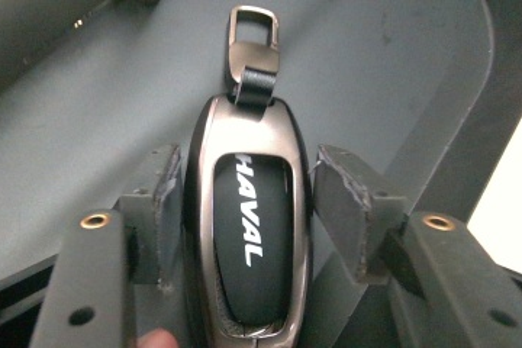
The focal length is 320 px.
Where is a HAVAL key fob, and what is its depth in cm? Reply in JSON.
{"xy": [247, 186], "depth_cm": 9.5}
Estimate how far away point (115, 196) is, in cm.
11.0
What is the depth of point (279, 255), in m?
0.091
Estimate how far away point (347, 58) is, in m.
0.141
